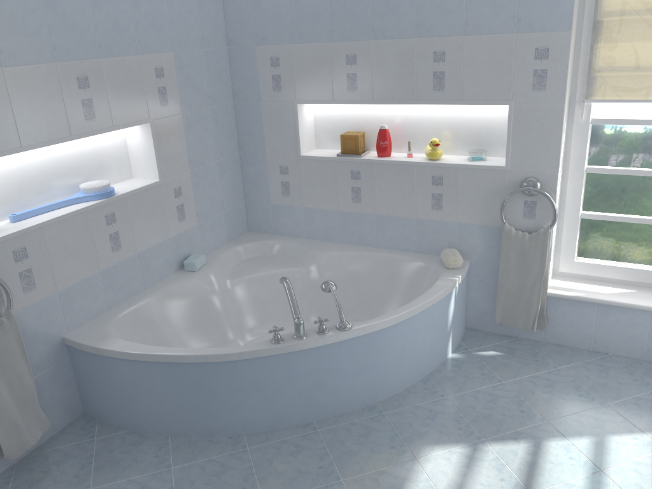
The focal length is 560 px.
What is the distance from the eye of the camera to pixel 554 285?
3.14m

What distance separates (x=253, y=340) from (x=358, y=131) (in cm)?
142

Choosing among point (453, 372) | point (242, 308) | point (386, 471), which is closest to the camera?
point (386, 471)

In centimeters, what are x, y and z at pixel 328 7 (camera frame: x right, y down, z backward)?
(1, -132, -313)

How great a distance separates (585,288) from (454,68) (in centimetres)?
139

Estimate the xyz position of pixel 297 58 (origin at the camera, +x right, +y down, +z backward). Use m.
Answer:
(-0.17, -1.09, -3.33)

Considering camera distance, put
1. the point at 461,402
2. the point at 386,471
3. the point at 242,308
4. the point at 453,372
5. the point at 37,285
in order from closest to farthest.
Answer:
the point at 386,471 < the point at 37,285 < the point at 461,402 < the point at 453,372 < the point at 242,308

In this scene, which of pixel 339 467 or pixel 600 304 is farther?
pixel 600 304

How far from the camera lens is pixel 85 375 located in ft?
8.89

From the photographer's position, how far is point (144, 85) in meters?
2.95

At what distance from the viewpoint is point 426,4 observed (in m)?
2.89

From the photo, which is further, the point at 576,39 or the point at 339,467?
the point at 576,39

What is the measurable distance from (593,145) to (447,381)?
1445 millimetres

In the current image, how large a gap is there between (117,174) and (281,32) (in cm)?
125

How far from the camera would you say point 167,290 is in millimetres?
3146

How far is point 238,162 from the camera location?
3.75 m

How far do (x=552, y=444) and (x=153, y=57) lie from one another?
2705 millimetres

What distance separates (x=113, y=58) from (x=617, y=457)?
2910 mm

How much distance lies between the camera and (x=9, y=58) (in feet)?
7.52

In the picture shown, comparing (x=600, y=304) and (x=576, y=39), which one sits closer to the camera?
(x=576, y=39)

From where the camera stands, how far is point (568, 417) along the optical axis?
2.61 m

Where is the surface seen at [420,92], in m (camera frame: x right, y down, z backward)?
(0.51, -0.83, -3.06)

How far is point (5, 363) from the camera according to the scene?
236 cm
